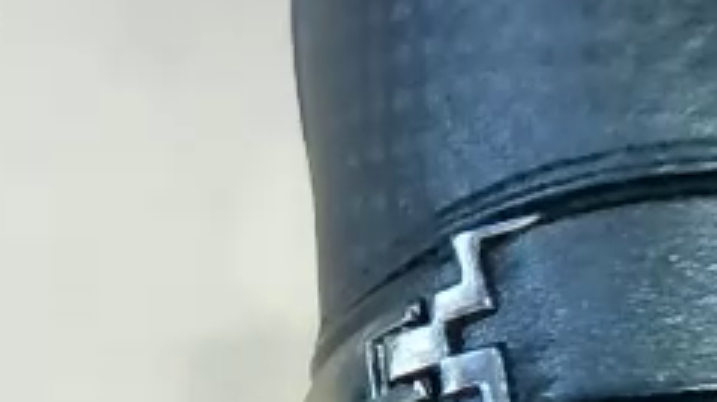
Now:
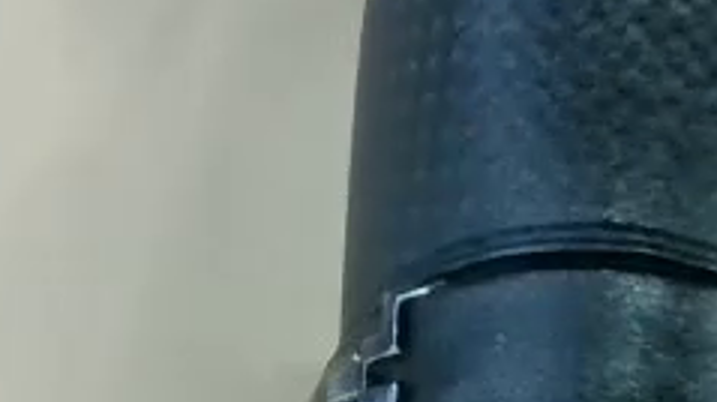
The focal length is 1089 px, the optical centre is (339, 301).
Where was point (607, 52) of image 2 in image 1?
moved
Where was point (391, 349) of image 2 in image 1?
moved
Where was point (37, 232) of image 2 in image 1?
out of view
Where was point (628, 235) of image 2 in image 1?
moved
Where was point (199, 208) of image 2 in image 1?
out of view
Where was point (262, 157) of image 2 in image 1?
out of view
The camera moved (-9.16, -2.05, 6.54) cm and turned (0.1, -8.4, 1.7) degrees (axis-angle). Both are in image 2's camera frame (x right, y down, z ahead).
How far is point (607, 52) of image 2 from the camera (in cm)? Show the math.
Same point in image 1: it moved, so can't triangulate
Depth by eye ≈ 14.6 cm
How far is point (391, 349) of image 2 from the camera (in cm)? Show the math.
Same point in image 1: it moved, so can't triangulate
Depth by eye ≈ 15.1 cm
